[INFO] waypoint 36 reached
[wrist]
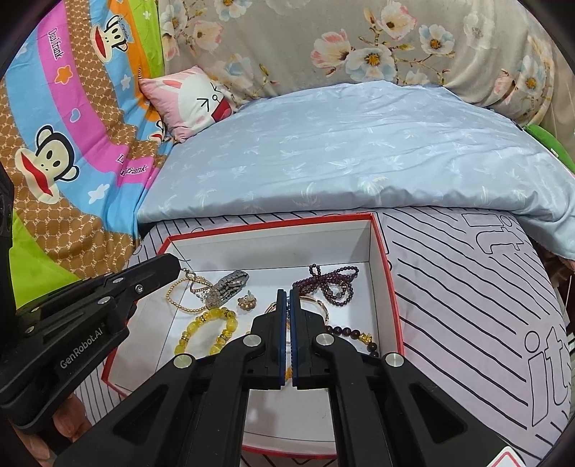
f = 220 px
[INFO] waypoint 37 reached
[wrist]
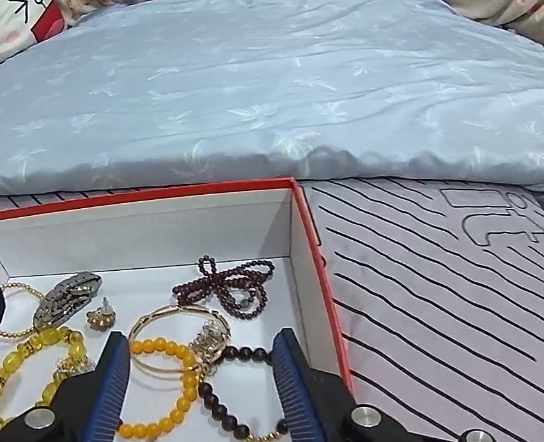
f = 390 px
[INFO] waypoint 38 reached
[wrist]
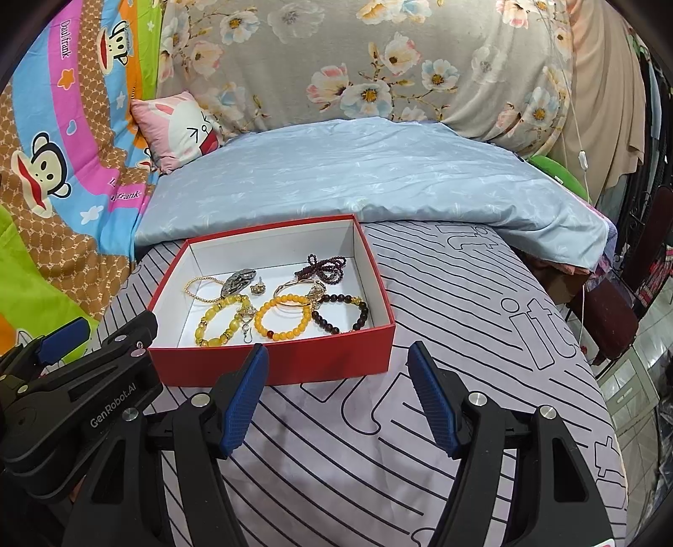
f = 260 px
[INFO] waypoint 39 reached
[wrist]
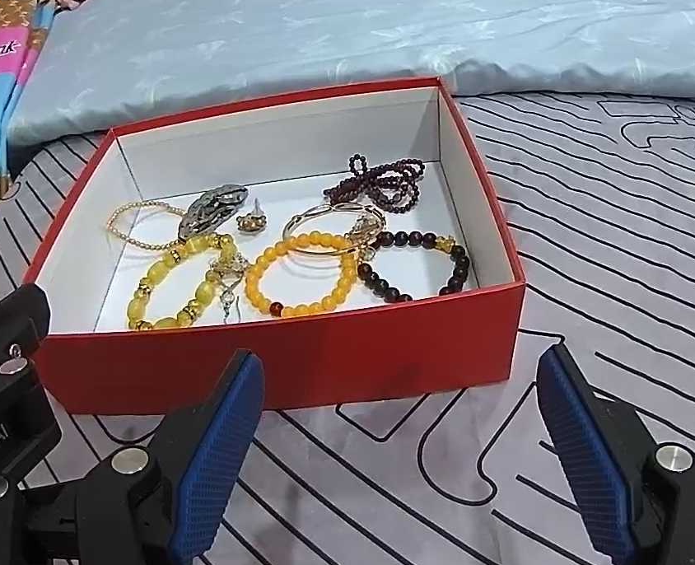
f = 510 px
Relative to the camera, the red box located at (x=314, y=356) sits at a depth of 0.199 m.
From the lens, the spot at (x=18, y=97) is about 0.468 m away.
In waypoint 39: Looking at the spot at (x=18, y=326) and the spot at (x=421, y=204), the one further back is the spot at (x=421, y=204).
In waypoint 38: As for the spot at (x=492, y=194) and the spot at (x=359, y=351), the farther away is the spot at (x=492, y=194).
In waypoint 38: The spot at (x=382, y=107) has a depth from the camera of 0.939 m.
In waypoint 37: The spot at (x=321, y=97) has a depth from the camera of 0.411 m.
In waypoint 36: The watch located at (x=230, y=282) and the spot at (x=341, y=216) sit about 0.134 m from each other.
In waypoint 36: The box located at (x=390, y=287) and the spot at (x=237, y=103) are 1.103 m apart.
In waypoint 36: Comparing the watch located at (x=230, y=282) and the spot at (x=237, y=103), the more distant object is the spot at (x=237, y=103).
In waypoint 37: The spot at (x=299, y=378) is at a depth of 0.096 m.
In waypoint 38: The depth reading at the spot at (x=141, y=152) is 0.612 m.
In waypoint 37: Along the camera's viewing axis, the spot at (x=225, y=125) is 0.365 m out.
